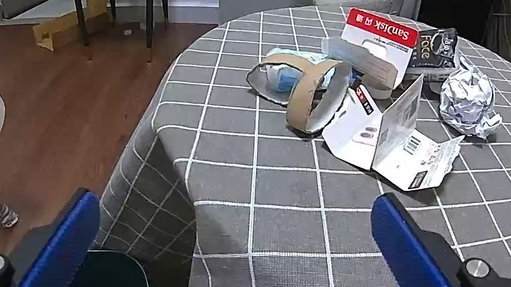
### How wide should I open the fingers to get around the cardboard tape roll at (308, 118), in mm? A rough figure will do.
about 76 millimetres

